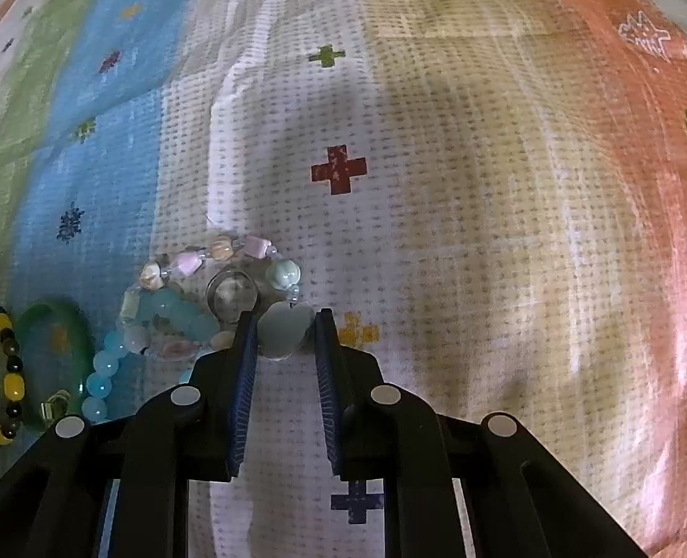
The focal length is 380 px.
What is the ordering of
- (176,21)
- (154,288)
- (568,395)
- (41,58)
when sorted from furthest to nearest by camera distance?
(41,58)
(176,21)
(154,288)
(568,395)

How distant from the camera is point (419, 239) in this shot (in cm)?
12.6

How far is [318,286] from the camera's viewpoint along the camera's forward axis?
0.129 meters

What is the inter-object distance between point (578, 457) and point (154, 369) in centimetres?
16.2

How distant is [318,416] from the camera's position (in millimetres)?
120

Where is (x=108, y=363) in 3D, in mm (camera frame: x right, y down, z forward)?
(-97, 39, 135)

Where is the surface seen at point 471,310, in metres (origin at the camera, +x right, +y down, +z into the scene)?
(0.042, 0.011, 0.120)

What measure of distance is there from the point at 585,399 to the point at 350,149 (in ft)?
0.414

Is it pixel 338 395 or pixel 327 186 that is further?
pixel 327 186

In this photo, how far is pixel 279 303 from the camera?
12.6 cm

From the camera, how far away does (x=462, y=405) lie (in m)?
0.115

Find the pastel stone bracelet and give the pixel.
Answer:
(219,257)

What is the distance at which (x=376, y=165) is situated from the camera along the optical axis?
133 mm

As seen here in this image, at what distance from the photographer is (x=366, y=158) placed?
0.134 meters

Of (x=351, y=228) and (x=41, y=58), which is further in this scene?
(x=41, y=58)

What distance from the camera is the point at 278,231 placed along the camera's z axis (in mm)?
135

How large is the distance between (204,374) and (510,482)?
0.235 ft

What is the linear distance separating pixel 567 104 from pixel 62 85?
0.306m
